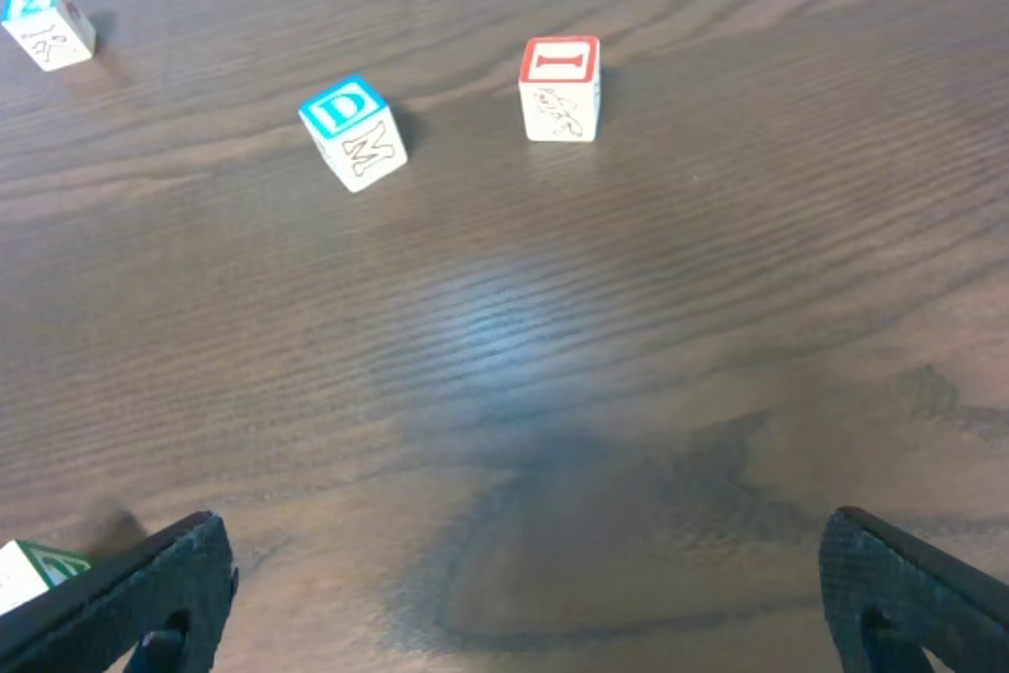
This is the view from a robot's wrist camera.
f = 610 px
- further back: the block at <344, 113> or the blue-faced cube at <68, 47>: the blue-faced cube
- gripper opening for the block at <344, 113>: 3.2 centimeters
- the block at <344, 113> → the blue-faced cube at <68, 47> length: 21.9 centimeters
